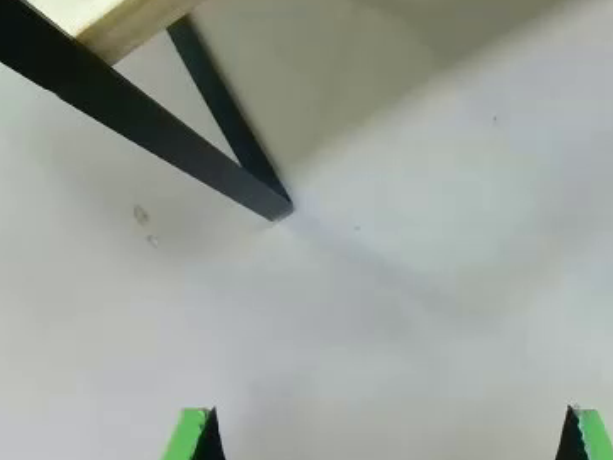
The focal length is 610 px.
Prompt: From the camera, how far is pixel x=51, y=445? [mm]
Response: 268 millimeters.

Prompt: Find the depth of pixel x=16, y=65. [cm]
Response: Roughly 9.8 centimeters.

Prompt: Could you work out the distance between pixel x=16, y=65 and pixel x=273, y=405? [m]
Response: Best guess: 0.183 meters.

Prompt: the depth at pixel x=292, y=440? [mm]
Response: Approximately 242 millimeters.

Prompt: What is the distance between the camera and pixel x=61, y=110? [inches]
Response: Depth: 11.6 inches.

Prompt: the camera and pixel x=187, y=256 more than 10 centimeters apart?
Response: yes

